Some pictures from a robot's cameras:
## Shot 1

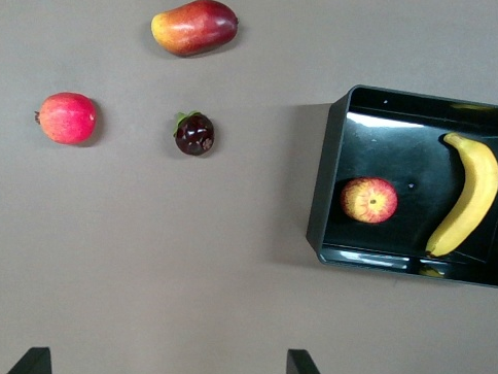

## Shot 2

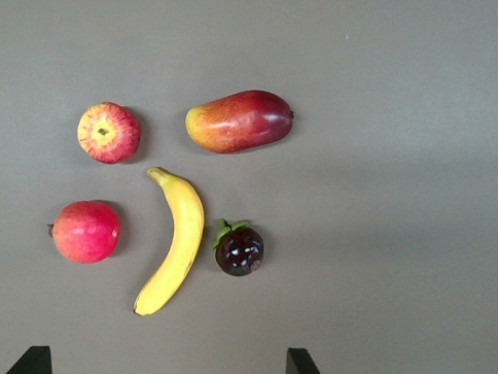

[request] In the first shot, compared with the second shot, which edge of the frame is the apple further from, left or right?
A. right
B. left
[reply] B
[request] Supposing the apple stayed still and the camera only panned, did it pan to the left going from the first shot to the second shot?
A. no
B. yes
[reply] A
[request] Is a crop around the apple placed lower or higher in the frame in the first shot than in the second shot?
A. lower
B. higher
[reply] A
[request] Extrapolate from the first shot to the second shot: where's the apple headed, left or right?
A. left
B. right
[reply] A
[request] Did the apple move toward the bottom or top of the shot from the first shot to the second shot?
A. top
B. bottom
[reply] A
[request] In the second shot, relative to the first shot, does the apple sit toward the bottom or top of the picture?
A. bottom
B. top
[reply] B
